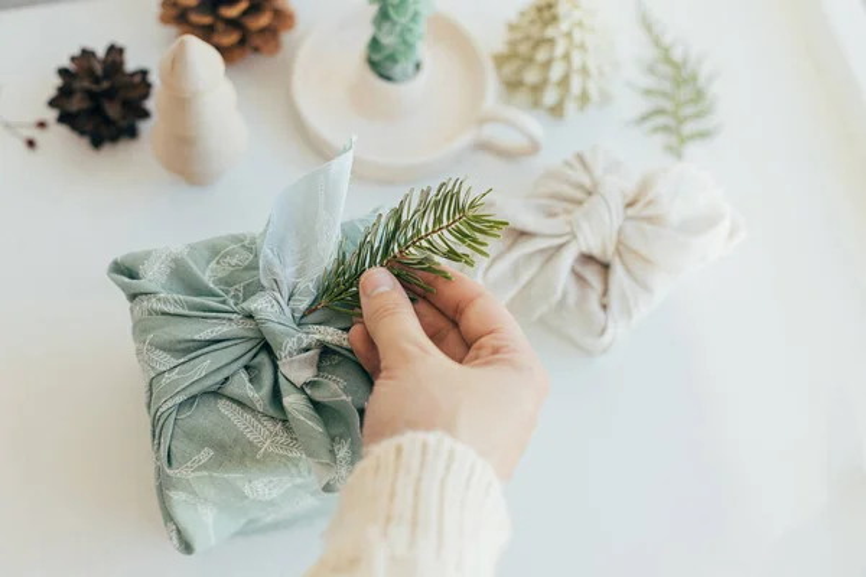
**Question:** Estimate how far from the lens the pine cone near [101, 97] is. In mm, please. Number only.
**Answer:** 786

**Question:** how long is the wooden cone figurine near [197, 114] actually, not in the image
In mm, please. Number only.
**Answer:** 87

**Question:** Would a 200 millimetres slot accommodate the furoshiki wrapping cloth near [250, 367] widthwise? Return a boolean.
**Answer:** true

**Question:** Could a parallel gripper set to 100 millimetres close around the pine needle sprig near [413, 243]? Return a boolean.
**Answer:** true

